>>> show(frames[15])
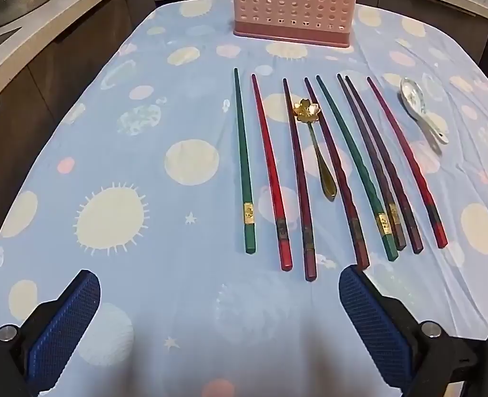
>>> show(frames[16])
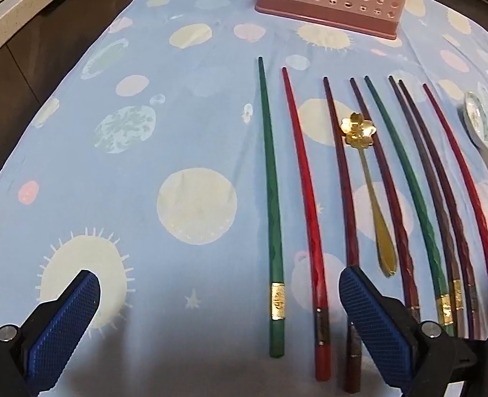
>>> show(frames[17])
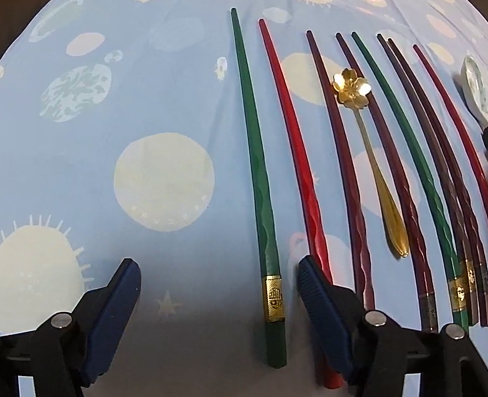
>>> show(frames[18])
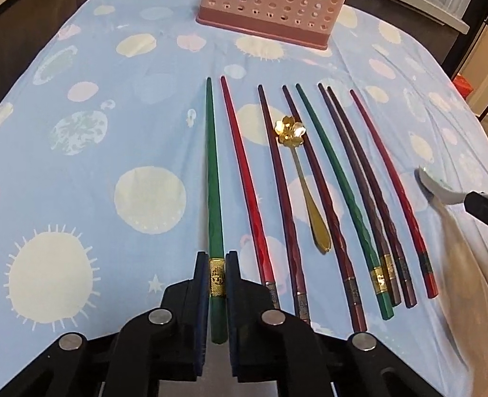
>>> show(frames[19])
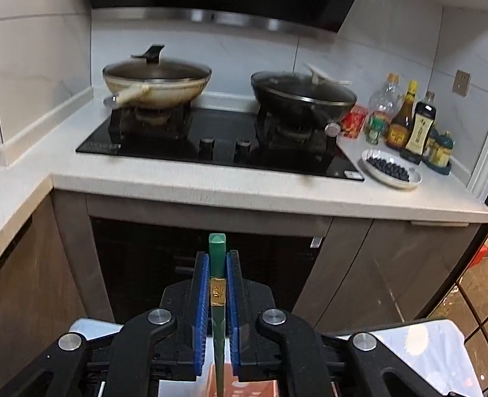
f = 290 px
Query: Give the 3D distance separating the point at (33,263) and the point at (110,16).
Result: 0.856 m
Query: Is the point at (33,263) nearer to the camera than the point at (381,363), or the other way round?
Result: the point at (381,363)
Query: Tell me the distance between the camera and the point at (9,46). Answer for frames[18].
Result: 0.379 m
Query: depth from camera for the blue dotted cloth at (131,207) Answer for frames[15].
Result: 0.227 m
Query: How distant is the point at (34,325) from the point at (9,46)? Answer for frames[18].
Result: 0.558 m
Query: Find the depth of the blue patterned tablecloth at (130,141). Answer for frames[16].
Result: 0.200 m
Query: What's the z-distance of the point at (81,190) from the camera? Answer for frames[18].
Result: 0.181 m
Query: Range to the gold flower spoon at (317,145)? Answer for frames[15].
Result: 0.267 m
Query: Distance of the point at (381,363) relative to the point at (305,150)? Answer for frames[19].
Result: 0.810 m
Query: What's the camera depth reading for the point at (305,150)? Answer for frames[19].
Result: 0.837 m
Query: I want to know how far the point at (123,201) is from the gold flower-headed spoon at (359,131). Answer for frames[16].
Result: 0.171 m
